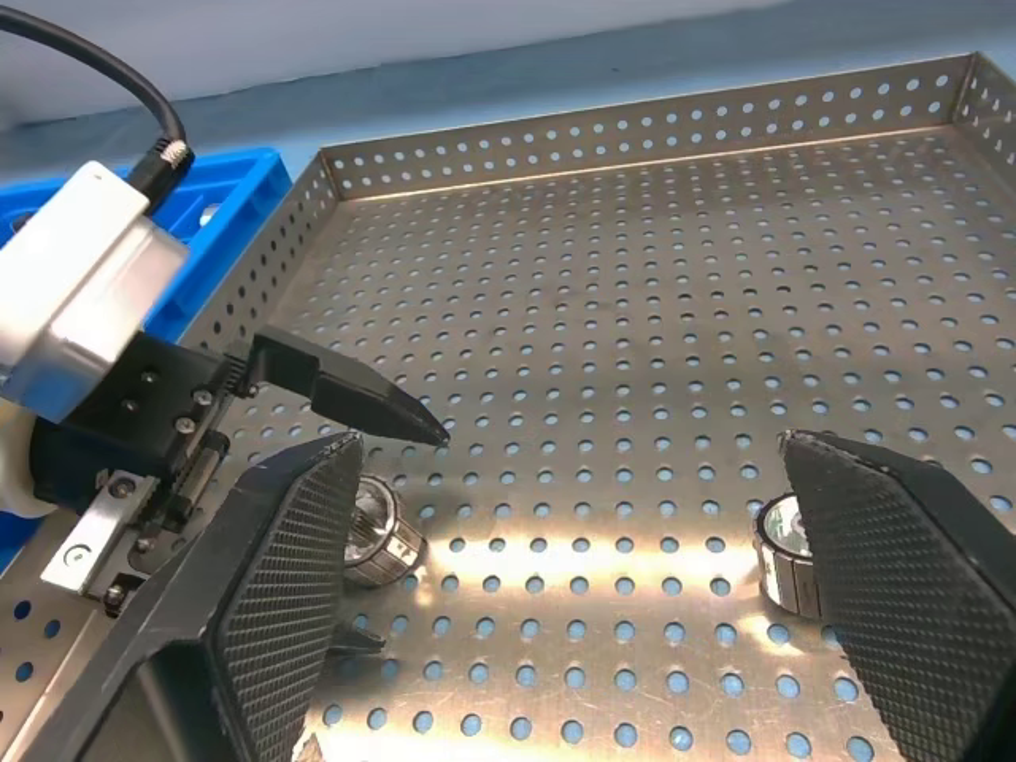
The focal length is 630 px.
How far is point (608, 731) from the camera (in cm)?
18.2
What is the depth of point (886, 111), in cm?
37.2
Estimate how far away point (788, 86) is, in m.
0.370
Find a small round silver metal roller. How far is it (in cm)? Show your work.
Pixel: (386, 546)
Endpoints: (376, 585), (396, 492)
Size in the image = √((396 − 376)² + (585 − 492)²) = 95 px
True size ≈ 3.4 cm
Depth = focal length × true size / size in the image = 630 × 3.4 / 95 = 22.5 cm
